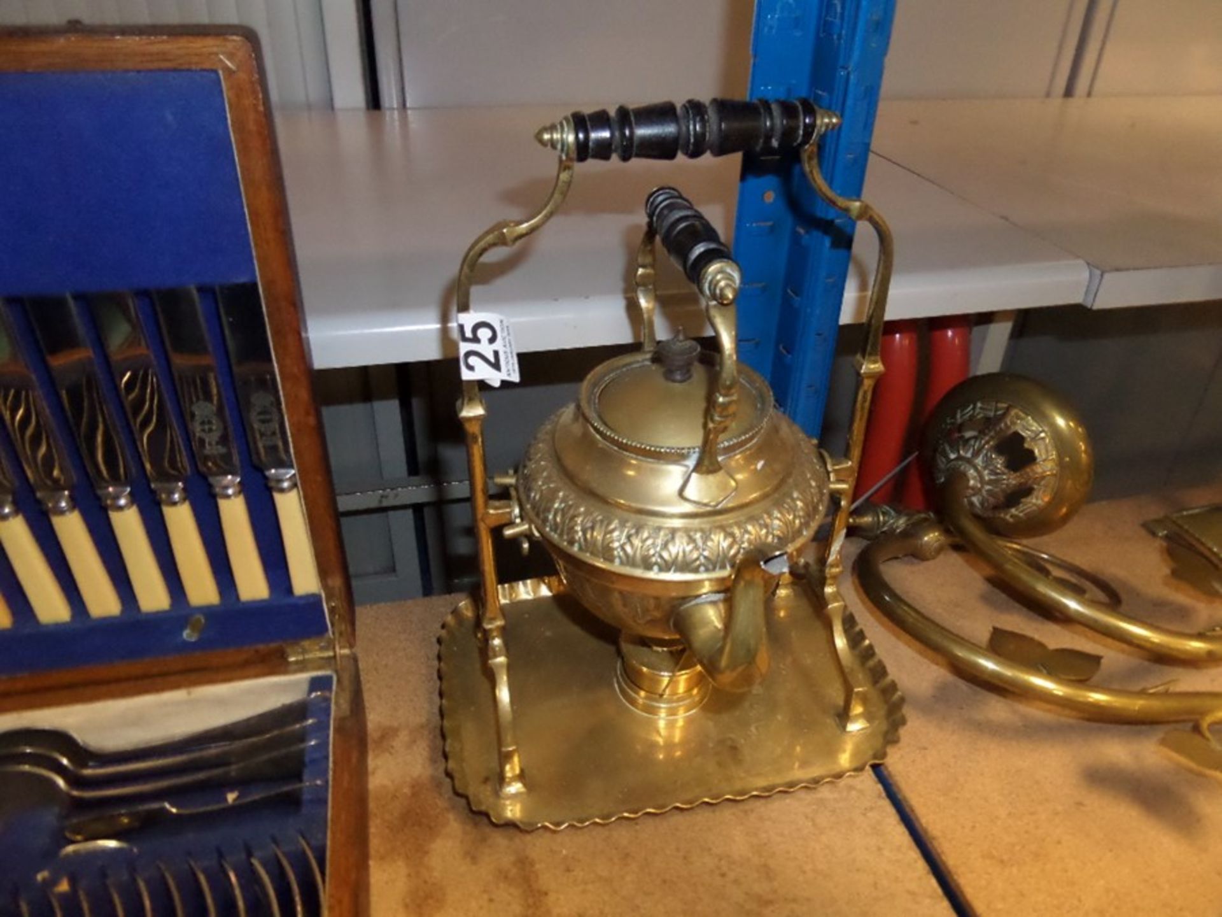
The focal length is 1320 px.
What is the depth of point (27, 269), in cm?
61.1
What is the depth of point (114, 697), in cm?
73.1
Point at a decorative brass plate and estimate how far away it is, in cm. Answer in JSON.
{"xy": [645, 749], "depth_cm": 73.8}
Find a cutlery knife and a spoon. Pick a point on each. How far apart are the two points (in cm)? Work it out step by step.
Cutlery knife: at (155, 439), depth ≈ 67.6 cm
Spoon: at (168, 812), depth ≈ 71.8 cm
Gap across the image ≈ 20.2 cm
Depth gap = 71.8 − 67.6 = 4.2 cm
Straight-line distance = √(gap across the image² + depth gap²) = √(20.2² + 4.2²) = 20.6 cm
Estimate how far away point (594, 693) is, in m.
0.772
